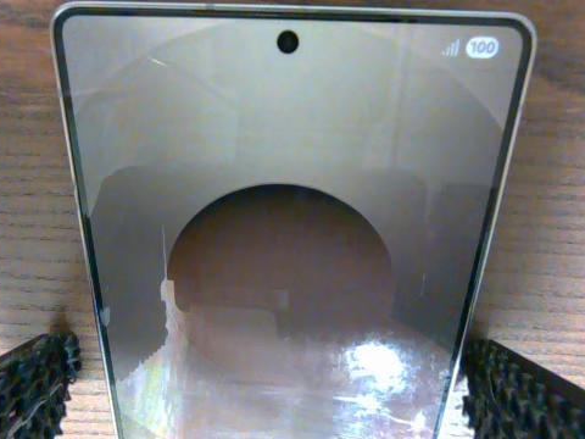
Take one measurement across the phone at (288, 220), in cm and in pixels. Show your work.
True size ~ 8.5 cm
Edge pixels: (79, 219), (493, 222)
Size in pixels = sqrt((493 - 79)**2 + (222 - 219)**2) = 414 px
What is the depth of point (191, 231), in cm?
8.2
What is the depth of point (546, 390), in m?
0.068
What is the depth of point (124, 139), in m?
0.076
